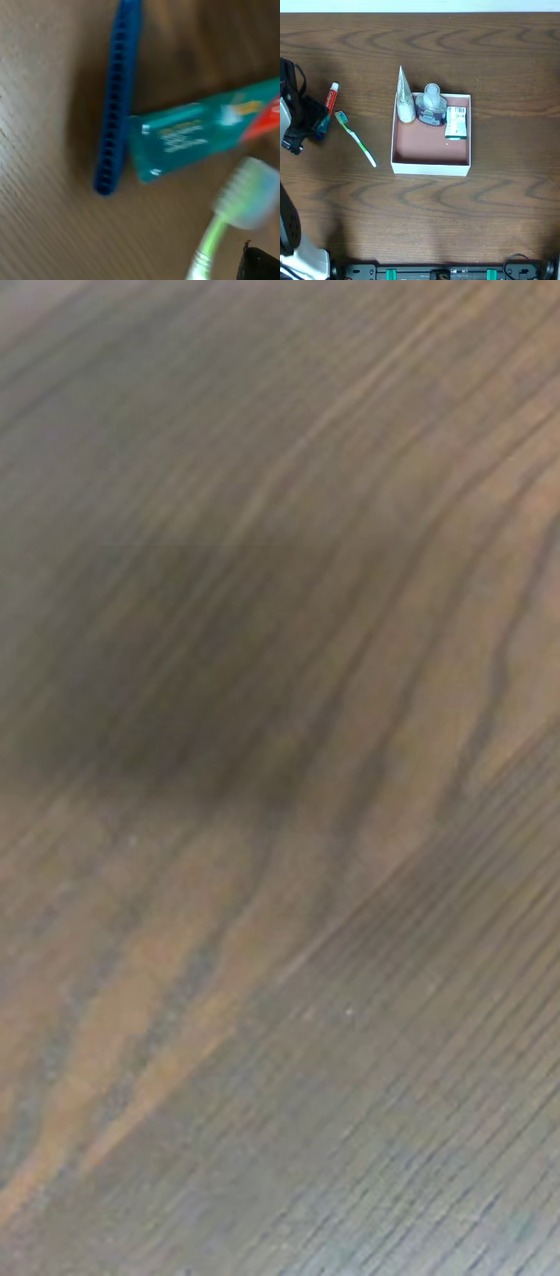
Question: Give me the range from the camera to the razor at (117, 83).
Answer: Estimated at 152 mm.

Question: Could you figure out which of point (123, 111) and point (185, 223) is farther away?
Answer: Point (185, 223), I'd say.

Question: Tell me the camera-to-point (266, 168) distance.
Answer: It's 176 mm away.

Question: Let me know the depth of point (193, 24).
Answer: The depth is 159 mm.

